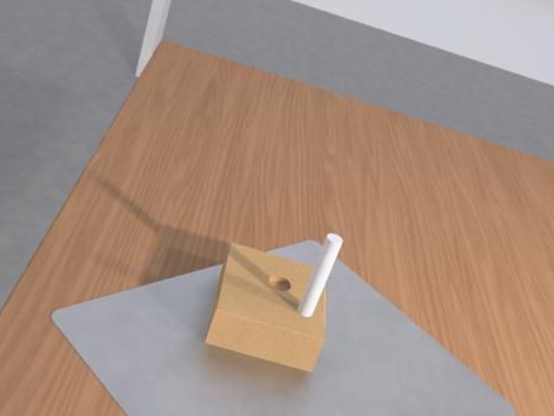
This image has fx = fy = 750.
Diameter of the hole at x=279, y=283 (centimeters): 1.7
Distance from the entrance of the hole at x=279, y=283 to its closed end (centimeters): 0.5
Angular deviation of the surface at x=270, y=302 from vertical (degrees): 90
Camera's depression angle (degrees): 29
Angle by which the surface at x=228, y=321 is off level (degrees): 90
